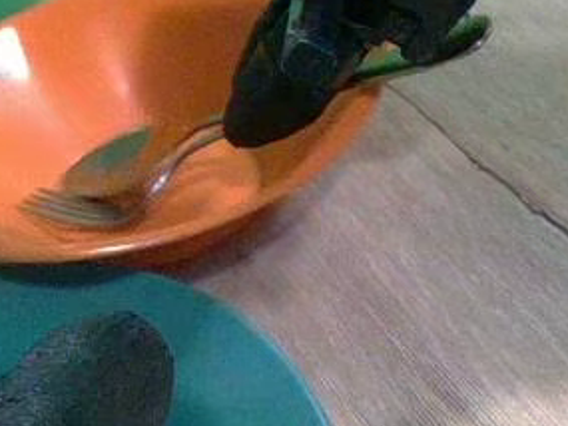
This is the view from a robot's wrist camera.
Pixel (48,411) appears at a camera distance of 0.07 m.
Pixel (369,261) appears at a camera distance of 0.29 m.
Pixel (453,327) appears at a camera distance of 0.26 m.
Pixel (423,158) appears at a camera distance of 0.33 m.
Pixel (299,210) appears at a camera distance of 0.32 m.
